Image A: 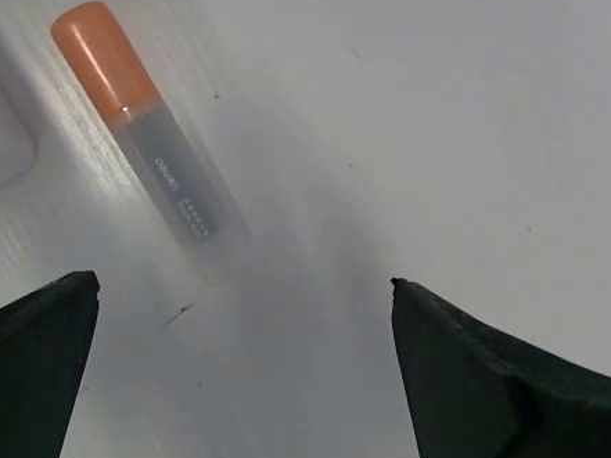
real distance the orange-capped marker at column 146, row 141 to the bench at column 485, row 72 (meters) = 0.152
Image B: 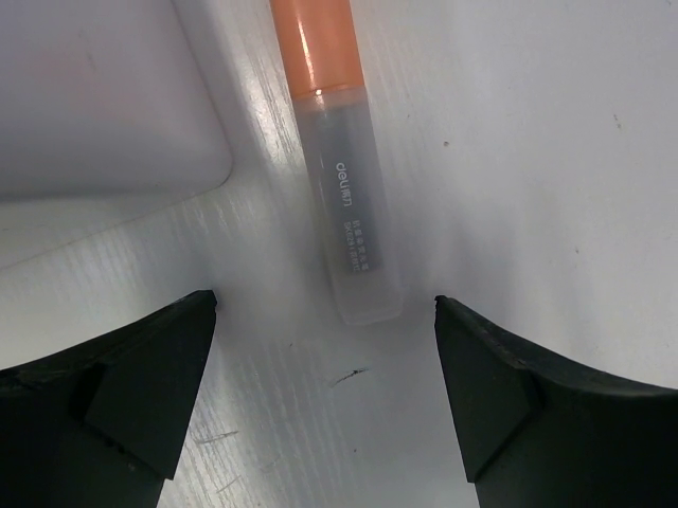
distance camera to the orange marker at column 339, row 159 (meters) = 0.145
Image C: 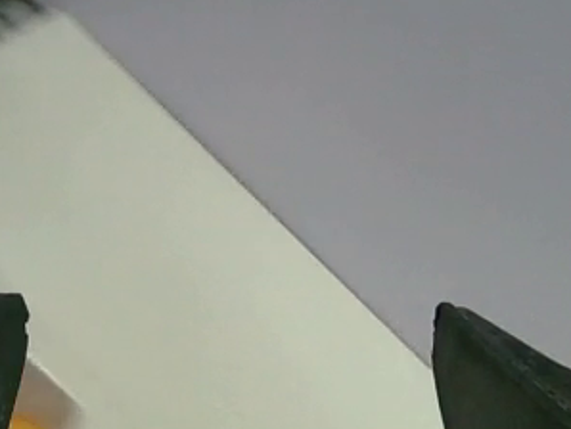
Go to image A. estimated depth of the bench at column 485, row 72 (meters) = 0.248
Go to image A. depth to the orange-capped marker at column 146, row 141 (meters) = 0.218
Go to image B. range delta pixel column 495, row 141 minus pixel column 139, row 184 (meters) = 0.057
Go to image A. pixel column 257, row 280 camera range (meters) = 0.236
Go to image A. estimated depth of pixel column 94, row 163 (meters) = 0.215
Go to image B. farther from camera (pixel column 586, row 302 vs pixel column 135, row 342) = pixel column 586, row 302
